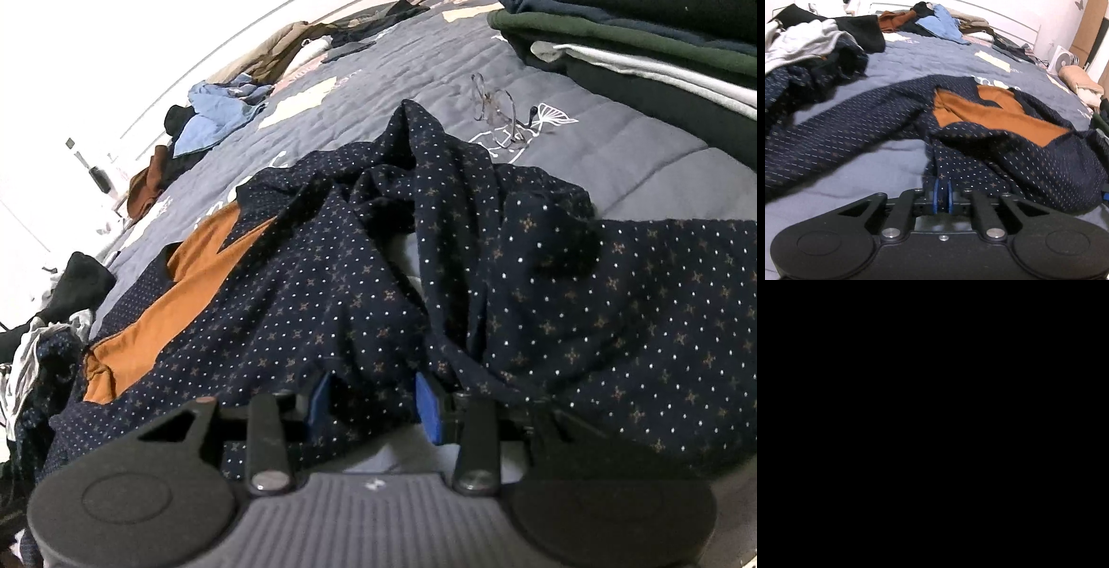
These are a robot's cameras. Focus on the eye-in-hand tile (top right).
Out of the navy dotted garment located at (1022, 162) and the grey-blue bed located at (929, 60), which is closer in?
The navy dotted garment

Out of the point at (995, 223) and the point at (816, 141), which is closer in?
The point at (995, 223)

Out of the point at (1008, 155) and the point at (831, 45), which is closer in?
The point at (1008, 155)

